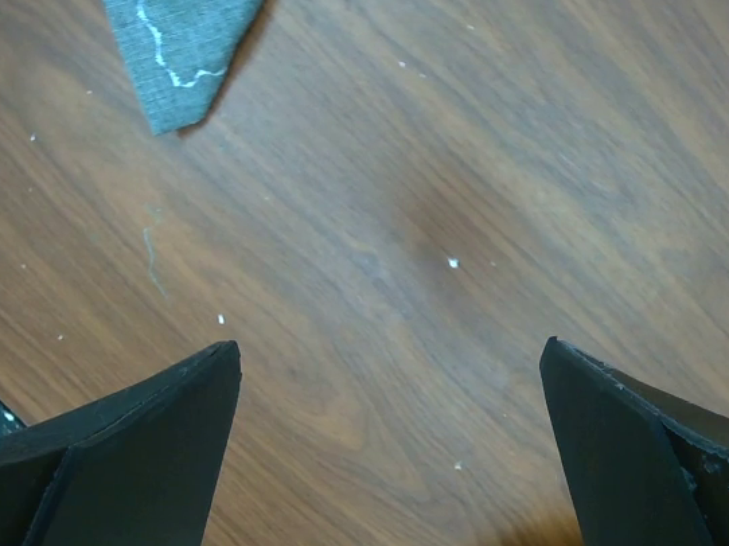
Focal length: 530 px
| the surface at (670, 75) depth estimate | 246 mm |
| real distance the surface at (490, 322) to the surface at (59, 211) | 261 mm |
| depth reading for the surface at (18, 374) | 355 mm |
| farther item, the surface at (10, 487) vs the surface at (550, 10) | The surface at (550, 10) |
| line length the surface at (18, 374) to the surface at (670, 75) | 421 mm |
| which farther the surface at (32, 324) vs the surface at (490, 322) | The surface at (32, 324) |
